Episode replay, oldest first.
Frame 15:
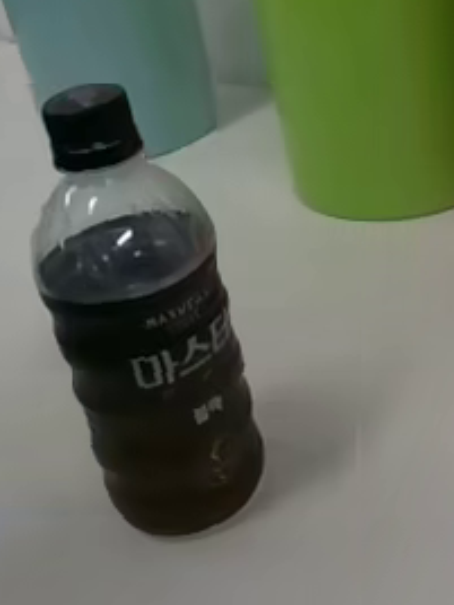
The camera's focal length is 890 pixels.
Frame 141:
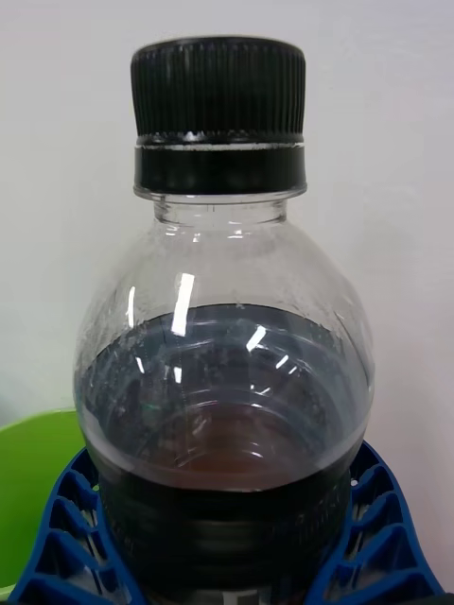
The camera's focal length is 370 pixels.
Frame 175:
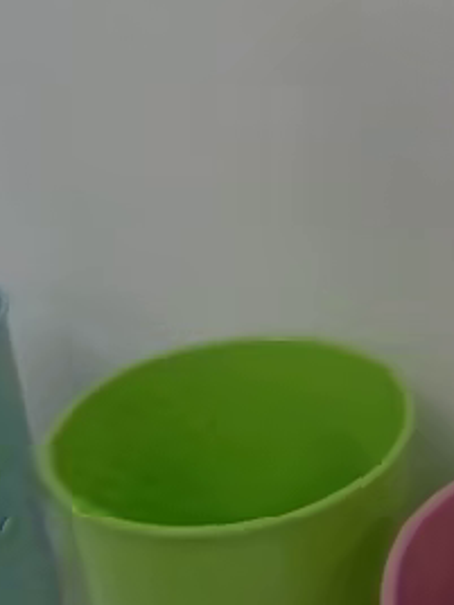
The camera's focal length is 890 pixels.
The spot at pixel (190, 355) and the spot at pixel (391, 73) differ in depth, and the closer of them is the spot at pixel (391, 73).
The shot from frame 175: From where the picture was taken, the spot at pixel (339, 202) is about 44cm away.
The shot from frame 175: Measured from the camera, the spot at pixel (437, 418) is 45cm away.
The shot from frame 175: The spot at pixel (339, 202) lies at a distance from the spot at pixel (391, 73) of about 7cm.
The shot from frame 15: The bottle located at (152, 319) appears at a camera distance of 32cm.
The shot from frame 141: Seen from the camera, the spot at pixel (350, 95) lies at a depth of 20cm.
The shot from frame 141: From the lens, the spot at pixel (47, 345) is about 38cm away.
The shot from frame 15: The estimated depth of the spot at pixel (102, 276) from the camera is 31cm.
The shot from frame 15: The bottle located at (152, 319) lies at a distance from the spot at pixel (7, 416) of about 18cm.
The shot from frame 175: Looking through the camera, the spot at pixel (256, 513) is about 50cm away.
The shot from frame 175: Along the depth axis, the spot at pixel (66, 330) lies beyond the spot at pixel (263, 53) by 21cm.
